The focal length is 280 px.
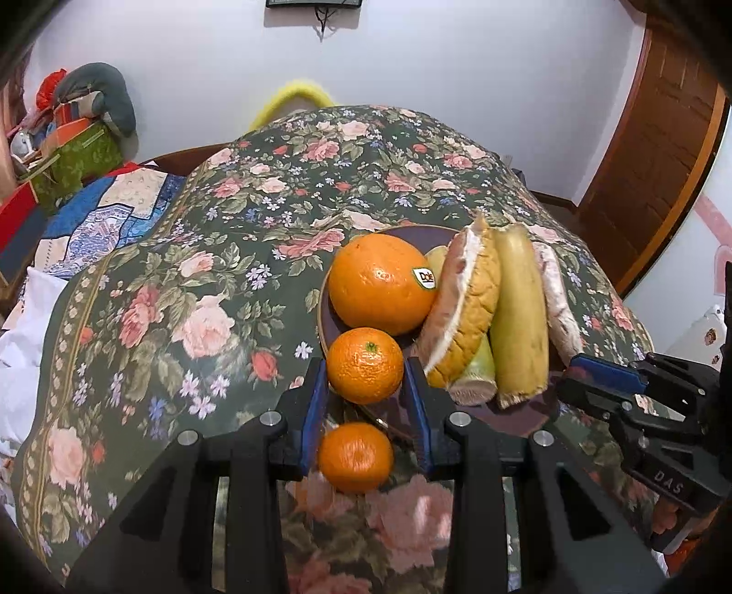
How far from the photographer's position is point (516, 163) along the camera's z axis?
1.520m

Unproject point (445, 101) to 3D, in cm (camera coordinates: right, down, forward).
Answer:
(40.8, -100.5, 117.1)

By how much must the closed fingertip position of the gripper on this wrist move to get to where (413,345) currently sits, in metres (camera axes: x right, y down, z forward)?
(0.030, -0.003, 0.044)

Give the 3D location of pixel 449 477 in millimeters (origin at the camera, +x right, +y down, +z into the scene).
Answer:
(24, 52, 66)

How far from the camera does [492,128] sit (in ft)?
4.315

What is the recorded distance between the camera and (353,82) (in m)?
1.046

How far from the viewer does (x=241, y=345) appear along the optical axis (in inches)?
6.40

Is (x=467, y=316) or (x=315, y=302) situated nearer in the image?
(x=467, y=316)

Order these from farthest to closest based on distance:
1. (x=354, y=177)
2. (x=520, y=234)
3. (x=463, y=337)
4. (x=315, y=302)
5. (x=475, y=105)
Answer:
(x=475, y=105) > (x=354, y=177) > (x=315, y=302) > (x=520, y=234) > (x=463, y=337)

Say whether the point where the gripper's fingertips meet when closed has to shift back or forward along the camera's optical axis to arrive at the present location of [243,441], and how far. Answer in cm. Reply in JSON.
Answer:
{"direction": "back", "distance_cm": 6.6}

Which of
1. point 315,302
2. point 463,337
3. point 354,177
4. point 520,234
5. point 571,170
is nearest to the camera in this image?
point 463,337

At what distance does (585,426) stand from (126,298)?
386mm

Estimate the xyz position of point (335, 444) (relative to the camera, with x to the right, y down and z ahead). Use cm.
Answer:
(-1.5, 6.9, 11.5)

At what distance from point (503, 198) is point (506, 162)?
1.471 m

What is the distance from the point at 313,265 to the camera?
0.712ft

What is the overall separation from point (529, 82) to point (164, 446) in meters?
1.913

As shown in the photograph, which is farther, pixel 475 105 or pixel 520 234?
pixel 475 105

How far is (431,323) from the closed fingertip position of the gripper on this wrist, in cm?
4.6

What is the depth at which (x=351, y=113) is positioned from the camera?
0.470 m

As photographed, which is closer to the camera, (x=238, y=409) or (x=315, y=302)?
(x=238, y=409)

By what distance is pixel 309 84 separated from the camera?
101.5cm

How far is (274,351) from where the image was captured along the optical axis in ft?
0.545

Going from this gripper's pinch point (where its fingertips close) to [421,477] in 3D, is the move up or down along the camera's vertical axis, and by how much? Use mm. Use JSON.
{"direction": "down", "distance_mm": 66}

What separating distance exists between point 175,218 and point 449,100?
1412 mm

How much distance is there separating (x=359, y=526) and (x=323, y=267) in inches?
7.05

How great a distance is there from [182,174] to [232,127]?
2.106 feet

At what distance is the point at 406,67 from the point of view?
1.009 meters
